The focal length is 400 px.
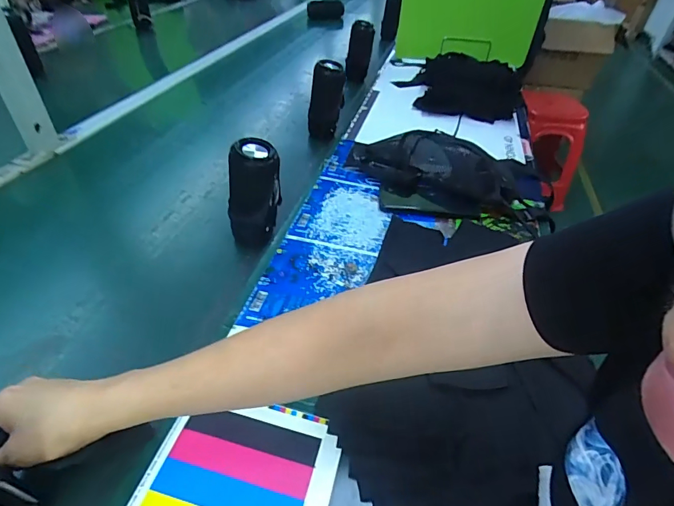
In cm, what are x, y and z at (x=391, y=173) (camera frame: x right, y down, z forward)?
(9.5, -13.9, 70.8)

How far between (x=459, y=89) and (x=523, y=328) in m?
0.815

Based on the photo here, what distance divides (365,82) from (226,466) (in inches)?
38.32

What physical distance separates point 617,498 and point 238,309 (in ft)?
1.279

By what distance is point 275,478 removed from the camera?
34.7 cm

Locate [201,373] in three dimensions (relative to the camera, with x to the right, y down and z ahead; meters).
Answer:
(-0.104, 0.092, 0.307)

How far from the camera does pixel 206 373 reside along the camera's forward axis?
12.06 inches

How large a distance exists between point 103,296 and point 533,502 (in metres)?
0.498

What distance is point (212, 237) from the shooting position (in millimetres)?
588

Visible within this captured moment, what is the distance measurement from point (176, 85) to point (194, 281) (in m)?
0.615

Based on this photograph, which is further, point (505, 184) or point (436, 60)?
point (436, 60)

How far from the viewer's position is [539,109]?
1.579 metres

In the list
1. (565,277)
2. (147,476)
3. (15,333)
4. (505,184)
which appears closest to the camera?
(565,277)

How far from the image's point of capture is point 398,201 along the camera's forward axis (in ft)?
2.248

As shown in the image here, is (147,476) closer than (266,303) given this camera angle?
Yes

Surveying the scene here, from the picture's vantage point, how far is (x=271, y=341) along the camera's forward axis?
30.6cm

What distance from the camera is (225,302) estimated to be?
500mm

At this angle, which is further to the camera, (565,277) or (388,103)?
(388,103)

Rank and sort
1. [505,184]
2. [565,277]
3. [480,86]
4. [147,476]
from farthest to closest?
[480,86] > [505,184] > [147,476] > [565,277]

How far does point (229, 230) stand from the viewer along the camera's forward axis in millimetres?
596

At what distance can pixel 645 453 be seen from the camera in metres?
0.183

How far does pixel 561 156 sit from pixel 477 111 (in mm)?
920

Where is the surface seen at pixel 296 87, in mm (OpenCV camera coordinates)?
(-110, -448, 1088)
